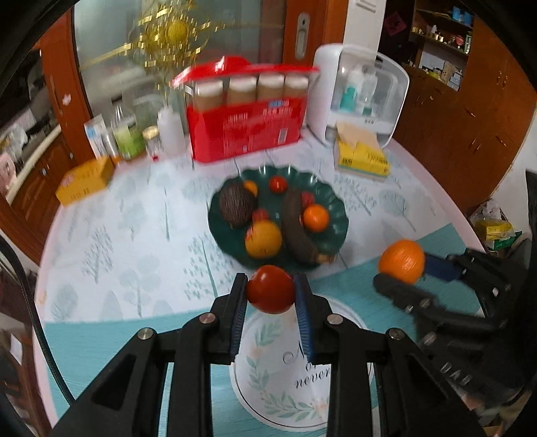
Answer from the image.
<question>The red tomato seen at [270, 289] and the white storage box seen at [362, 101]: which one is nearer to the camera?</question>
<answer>red tomato</answer>
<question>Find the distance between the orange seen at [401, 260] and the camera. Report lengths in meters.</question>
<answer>0.126</answer>
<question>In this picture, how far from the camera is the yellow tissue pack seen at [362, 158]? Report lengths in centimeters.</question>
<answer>42.1</answer>
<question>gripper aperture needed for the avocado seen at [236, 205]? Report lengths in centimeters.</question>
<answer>6.8</answer>
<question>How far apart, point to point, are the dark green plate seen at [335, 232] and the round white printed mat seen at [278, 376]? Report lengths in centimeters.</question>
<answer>24.3</answer>
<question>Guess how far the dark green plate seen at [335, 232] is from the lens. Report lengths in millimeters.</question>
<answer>338</answer>
